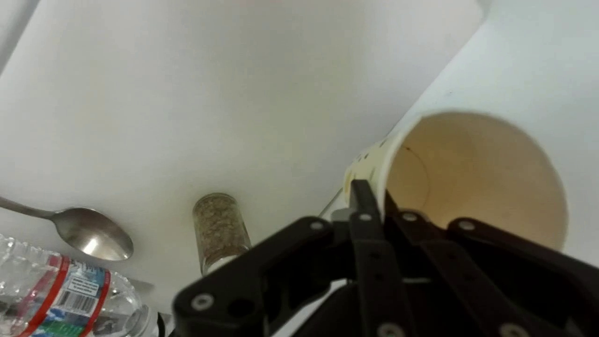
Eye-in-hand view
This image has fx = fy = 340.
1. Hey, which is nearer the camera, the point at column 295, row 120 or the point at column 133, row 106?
In the depth comparison of the point at column 295, row 120 and the point at column 133, row 106, the closer one is the point at column 133, row 106.
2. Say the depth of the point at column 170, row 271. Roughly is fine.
The point at column 170, row 271 appears at a camera distance of 35cm.
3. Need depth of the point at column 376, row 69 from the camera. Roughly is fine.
Along the camera's viewing axis, the point at column 376, row 69 is 31cm out.
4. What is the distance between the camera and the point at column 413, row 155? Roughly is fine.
The camera sees the point at column 413, row 155 at a depth of 23cm.
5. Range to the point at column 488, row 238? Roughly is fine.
The point at column 488, row 238 lies at roughly 11cm from the camera.
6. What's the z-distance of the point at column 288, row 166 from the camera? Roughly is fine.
The range from the camera to the point at column 288, row 166 is 34cm.
